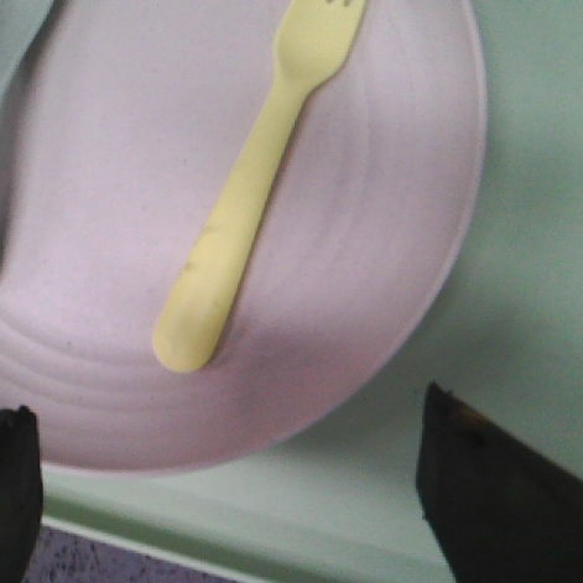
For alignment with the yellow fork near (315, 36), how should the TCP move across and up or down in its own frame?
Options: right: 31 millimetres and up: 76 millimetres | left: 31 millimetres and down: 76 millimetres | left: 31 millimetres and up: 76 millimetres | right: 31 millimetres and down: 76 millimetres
right: 31 millimetres and up: 76 millimetres
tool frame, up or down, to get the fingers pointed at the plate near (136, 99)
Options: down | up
up
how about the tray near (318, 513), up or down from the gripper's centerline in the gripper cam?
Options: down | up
down
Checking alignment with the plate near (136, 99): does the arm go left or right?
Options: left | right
left
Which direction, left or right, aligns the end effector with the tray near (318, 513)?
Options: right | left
right
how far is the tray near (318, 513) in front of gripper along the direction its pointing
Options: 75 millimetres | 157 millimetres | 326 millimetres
75 millimetres
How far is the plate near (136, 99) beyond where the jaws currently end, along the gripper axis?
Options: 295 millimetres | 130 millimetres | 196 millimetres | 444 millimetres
130 millimetres
